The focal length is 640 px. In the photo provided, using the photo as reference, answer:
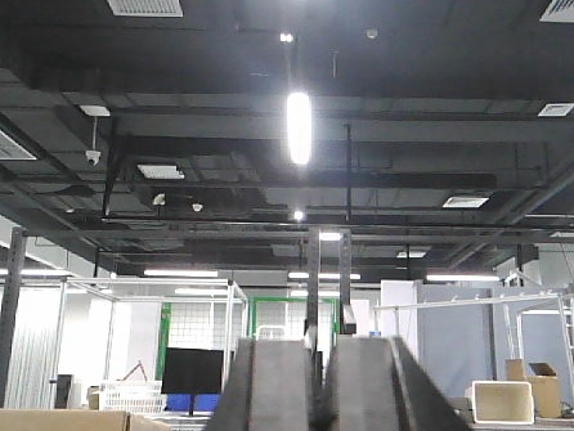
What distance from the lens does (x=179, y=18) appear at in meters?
4.140

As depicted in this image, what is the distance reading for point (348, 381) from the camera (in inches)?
3.67

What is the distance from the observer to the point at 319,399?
0.093 meters

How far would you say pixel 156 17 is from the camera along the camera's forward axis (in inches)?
163.30

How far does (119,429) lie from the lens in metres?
1.022

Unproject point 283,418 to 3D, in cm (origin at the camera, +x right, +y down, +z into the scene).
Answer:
(0.0, 2.8, 8.7)

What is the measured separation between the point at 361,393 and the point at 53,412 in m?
0.989

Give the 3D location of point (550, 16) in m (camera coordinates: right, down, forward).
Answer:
(1.632, -1.240, 3.897)

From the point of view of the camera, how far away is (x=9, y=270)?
84.73 inches

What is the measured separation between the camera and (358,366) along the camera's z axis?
0.315 feet

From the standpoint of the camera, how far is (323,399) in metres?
0.092

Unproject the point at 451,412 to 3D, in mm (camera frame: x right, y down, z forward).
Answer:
(23, 27, 88)

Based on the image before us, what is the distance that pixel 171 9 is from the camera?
159.84 inches
